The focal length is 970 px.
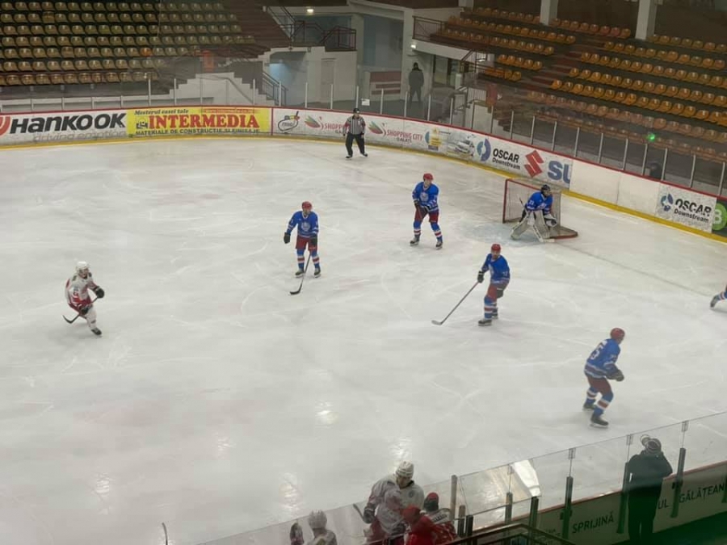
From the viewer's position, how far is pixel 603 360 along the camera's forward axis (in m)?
10.4

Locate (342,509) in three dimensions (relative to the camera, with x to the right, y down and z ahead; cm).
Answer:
(-15, 171, 699)

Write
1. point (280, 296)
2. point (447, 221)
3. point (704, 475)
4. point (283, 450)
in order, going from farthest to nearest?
point (447, 221), point (280, 296), point (283, 450), point (704, 475)

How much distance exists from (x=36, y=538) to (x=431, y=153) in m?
16.8

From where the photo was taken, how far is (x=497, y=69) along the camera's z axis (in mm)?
27266

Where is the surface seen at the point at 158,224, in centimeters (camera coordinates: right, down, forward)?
(-364, -86, 1722)

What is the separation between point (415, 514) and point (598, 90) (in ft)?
65.8

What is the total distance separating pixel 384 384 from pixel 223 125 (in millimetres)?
14475

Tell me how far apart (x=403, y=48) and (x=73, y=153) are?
11971 millimetres

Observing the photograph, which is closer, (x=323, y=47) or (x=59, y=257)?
(x=59, y=257)

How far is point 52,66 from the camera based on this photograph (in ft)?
84.1

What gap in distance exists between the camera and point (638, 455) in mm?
7855

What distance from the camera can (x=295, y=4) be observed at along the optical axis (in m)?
31.2

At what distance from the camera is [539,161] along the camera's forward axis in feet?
70.0

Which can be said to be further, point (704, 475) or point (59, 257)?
point (59, 257)

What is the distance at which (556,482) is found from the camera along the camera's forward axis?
7.63 metres

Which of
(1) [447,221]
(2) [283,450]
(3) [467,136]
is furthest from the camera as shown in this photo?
(3) [467,136]

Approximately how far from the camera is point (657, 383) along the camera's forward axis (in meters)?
11.8

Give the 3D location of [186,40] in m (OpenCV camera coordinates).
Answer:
(-5.24, -6.86, 28.67)

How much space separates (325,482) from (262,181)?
11821mm

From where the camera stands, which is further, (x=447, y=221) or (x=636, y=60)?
(x=636, y=60)

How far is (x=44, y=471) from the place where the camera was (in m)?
9.40

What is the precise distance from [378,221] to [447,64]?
44.5ft
